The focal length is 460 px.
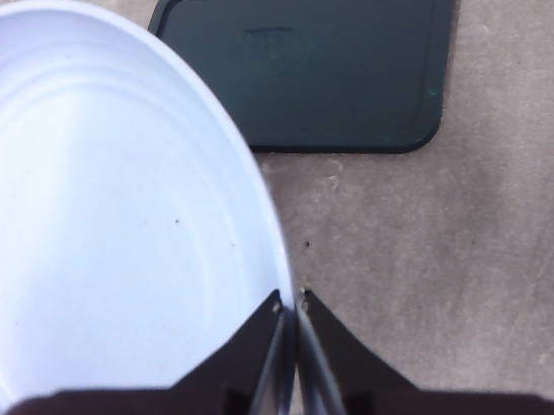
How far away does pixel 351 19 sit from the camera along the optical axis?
0.344 metres

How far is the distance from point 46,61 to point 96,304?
95 millimetres

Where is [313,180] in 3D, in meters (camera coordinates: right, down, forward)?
(0.025, -0.019, 0.315)

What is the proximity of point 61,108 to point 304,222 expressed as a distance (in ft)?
0.556

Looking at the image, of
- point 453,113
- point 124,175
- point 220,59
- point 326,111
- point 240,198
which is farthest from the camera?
point 220,59

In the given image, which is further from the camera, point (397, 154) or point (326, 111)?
point (326, 111)

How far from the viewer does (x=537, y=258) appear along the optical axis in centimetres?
24.5

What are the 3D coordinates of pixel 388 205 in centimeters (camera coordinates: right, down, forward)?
(7.1, -0.1, 28.8)

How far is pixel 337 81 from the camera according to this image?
0.330 metres

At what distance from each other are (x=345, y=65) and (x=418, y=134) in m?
0.082

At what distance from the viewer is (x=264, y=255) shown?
14.8cm

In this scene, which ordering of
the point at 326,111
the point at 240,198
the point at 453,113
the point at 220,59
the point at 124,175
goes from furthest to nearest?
the point at 220,59, the point at 326,111, the point at 453,113, the point at 124,175, the point at 240,198

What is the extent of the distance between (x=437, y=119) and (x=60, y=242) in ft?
0.735

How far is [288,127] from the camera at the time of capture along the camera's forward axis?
33.4 cm

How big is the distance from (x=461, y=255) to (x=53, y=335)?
0.212 m

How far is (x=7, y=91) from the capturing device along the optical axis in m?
0.184

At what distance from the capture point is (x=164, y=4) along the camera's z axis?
0.431 m

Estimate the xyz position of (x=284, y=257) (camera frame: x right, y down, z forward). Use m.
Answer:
(0.002, 0.014, 0.124)

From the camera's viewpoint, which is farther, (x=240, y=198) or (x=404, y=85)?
(x=404, y=85)

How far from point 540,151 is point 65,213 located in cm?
25.3

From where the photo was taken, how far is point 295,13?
368 mm

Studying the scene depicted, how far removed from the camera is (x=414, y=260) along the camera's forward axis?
270 millimetres
